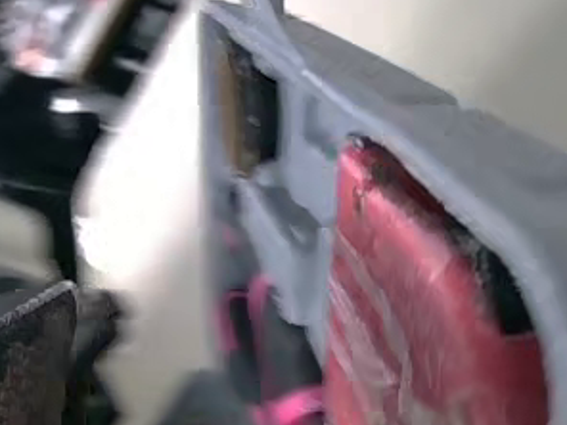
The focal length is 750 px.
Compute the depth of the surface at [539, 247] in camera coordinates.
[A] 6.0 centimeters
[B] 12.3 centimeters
A
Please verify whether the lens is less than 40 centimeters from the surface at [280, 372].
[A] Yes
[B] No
A
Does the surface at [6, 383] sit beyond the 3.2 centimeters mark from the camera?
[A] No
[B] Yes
B
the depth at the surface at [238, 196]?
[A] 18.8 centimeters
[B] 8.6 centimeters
A
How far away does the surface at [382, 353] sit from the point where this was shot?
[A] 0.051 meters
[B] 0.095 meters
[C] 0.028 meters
B
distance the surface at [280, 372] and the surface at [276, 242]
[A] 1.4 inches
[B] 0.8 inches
A
